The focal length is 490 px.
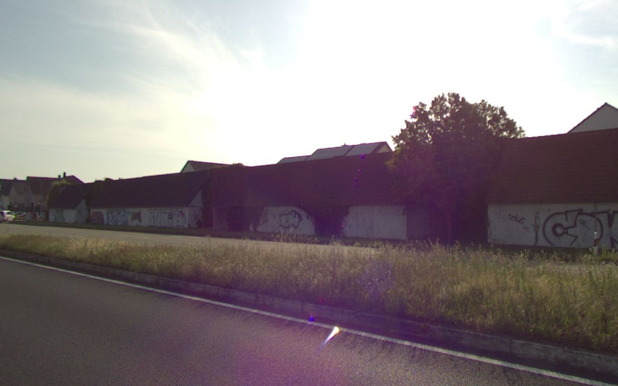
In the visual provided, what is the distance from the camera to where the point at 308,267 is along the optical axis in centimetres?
801

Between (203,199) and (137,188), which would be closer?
(203,199)

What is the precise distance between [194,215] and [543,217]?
126ft

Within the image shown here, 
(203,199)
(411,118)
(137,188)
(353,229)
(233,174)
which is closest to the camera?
(411,118)

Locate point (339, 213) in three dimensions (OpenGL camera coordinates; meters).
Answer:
(2.35, -1.47, -36.99)

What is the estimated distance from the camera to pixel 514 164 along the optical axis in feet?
95.6

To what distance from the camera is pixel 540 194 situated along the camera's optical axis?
2645cm

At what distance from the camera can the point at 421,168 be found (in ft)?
95.1

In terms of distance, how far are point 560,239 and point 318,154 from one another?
46.2 meters

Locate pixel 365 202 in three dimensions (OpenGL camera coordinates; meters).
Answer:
(4.13, -0.67, -35.61)

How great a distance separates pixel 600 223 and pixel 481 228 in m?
8.41

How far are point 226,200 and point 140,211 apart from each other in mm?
18270

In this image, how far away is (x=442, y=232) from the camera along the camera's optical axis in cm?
3403

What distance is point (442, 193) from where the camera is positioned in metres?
28.7

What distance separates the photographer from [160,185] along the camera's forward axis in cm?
6335

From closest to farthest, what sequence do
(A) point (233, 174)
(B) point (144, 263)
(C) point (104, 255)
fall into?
(B) point (144, 263), (C) point (104, 255), (A) point (233, 174)

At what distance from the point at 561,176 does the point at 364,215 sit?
13860 mm

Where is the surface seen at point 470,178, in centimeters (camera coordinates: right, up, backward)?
(961, 83, -2851)

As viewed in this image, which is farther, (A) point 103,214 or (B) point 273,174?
(A) point 103,214

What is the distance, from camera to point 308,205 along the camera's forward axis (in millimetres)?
38993

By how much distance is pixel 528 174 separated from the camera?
2801 cm

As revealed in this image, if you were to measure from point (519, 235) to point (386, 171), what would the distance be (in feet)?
39.5

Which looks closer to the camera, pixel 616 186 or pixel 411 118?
pixel 616 186
